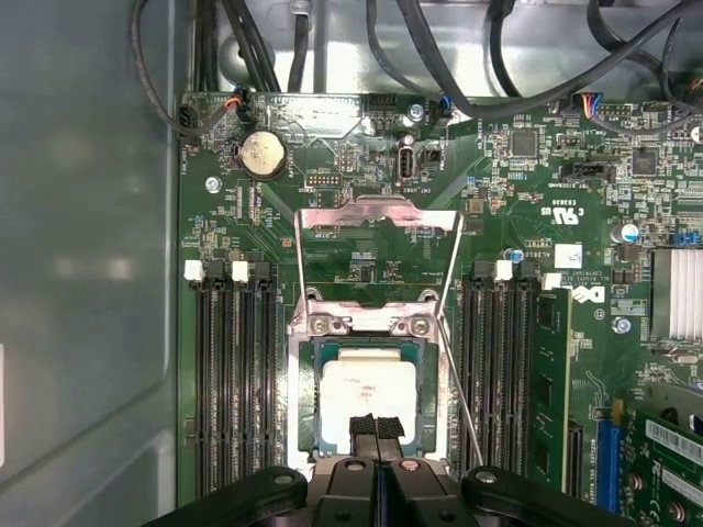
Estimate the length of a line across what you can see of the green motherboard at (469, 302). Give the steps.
Actual span ≈ 22.8 cm
Opposite edges: (180, 298), (651, 305)
Apparent span = √((651 - 180)² + (305 - 298)²) = 471 px
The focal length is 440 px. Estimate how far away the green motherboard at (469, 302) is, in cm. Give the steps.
Distance from the camera = focal length · actual span / apparent span = 440 · 22.8 / 471 = 21.3 cm
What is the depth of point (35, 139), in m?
0.117
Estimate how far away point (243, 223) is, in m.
0.207
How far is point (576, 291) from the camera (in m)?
0.209
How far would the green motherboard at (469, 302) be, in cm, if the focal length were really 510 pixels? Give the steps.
Distance from the camera = focal length · actual span / apparent span = 510 · 22.8 / 471 = 24.7 cm
